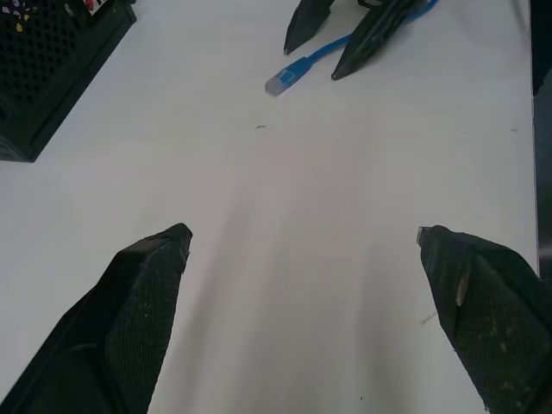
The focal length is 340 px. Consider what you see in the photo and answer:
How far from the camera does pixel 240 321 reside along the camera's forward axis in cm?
16.1

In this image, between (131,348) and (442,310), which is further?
(442,310)

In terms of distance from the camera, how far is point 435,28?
10.35 inches

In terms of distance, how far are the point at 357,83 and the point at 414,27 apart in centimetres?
8.0

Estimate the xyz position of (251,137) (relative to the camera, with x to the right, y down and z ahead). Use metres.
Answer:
(-0.016, -0.047, 0.224)

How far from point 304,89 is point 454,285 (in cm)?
19.3

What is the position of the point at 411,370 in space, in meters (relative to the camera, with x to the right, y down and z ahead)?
(0.057, 0.068, 0.142)

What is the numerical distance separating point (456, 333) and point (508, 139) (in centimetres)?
17.3

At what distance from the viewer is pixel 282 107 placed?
0.236 metres

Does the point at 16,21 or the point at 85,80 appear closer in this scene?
the point at 16,21

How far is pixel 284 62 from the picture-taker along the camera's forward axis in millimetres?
261

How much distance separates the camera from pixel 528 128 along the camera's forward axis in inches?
8.13

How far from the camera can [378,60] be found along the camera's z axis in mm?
249

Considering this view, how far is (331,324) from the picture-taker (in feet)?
0.512

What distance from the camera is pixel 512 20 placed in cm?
26.2

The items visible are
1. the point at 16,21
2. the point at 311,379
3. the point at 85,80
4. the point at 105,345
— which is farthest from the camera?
the point at 85,80

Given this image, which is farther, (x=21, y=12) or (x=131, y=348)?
(x=21, y=12)

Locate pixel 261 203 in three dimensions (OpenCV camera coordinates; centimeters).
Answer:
(-0.8, -0.3, 19.6)

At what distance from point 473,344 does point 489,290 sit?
1.5cm

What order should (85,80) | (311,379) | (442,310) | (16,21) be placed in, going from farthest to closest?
(85,80) → (16,21) → (311,379) → (442,310)

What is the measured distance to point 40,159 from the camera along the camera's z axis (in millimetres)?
242

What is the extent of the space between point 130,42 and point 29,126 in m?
0.126
